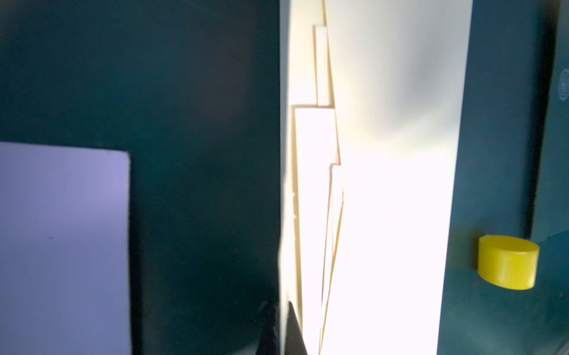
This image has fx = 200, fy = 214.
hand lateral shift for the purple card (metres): left 0.078
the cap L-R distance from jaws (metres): right 0.140
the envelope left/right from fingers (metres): right 0.057
